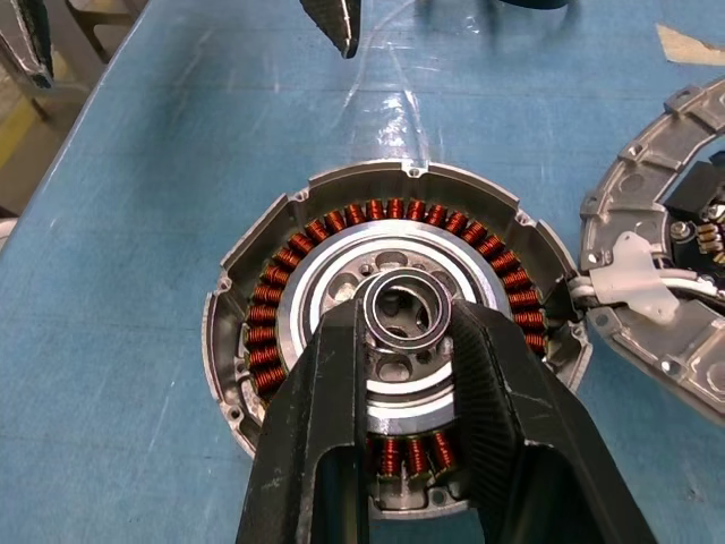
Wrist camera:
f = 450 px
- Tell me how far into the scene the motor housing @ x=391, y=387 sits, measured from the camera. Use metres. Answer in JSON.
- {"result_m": 0.10}
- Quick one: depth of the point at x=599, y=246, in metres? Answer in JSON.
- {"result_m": 0.11}
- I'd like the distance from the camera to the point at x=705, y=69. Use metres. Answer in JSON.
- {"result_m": 0.20}
